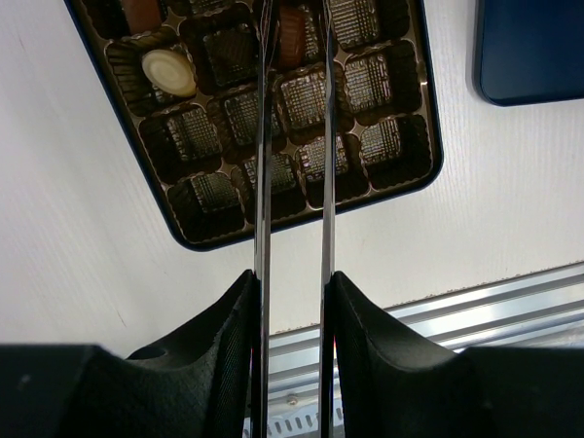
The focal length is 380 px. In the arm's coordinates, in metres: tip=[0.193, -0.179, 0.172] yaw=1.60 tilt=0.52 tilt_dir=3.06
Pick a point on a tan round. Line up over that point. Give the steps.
Tan round: pixel (165, 67)
Where the gripper would land: (282, 200)
Offset right in the picture ≈ -0.074 m
Offset up in the picture ≈ 0.085 m
Picture right, in the arm's axes = (cos(yaw), sin(yaw)) = (cos(1.60), sin(1.60)) = (-0.029, 1.000)
Picture up, in the arm's axes = (-sin(yaw), cos(yaw)) = (-1.000, -0.029)
Move = offset right * picture right + offset up * picture up = -0.074 * (-0.029, 1.000) + 0.085 * (-1.000, -0.029) = (-0.083, -0.076) m
Target = tip + move = (0.193, -0.179) + (-0.083, -0.076) = (0.110, -0.255) m
Length of the move = sqrt((-0.083)^2 + (-0.076)^2) = 0.113 m
Lined up before moving (within 0.02 m)? 0.113 >= 0.02, so no
